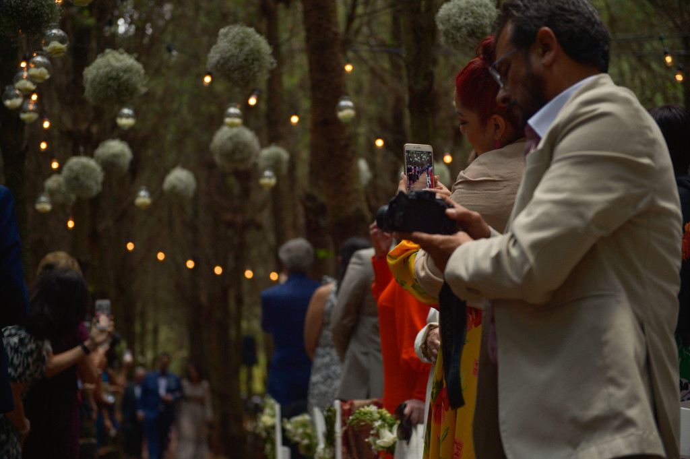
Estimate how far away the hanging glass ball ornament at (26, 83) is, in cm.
510.2
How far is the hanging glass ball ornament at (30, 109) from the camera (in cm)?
604.3
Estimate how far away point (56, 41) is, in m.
4.965
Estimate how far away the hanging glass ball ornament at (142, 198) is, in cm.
998.0
